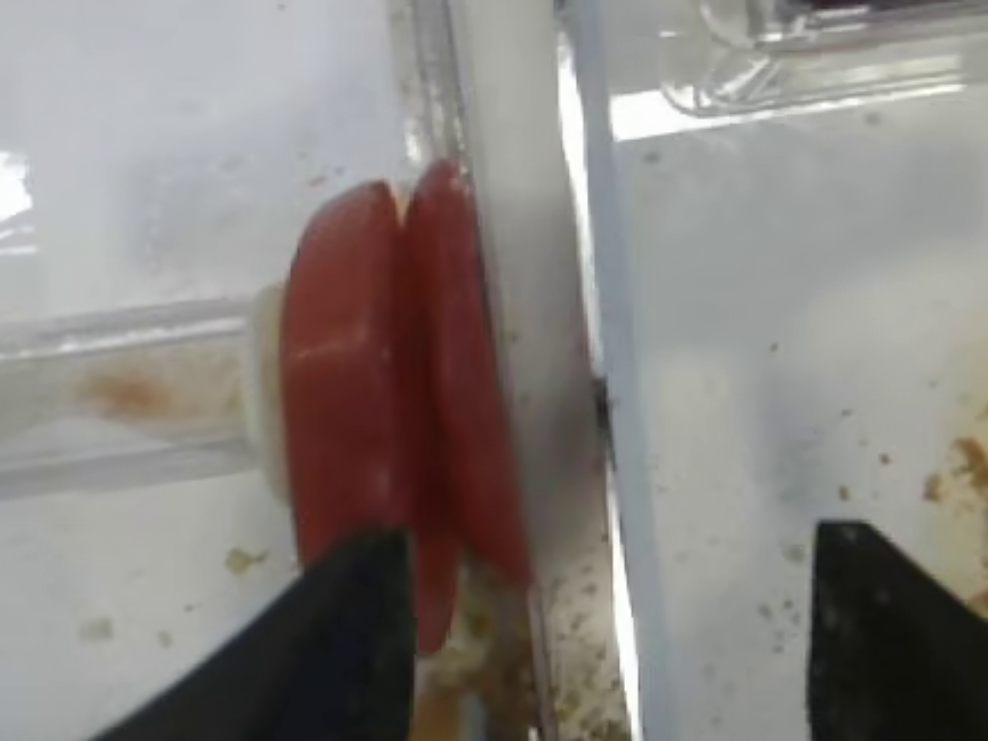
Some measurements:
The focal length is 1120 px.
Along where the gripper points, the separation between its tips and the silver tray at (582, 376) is 125 mm.
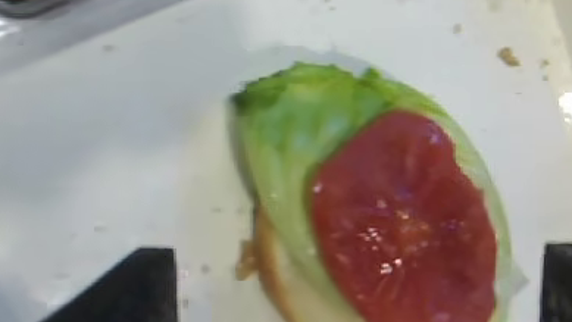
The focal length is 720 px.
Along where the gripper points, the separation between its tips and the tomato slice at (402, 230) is 95 mm.
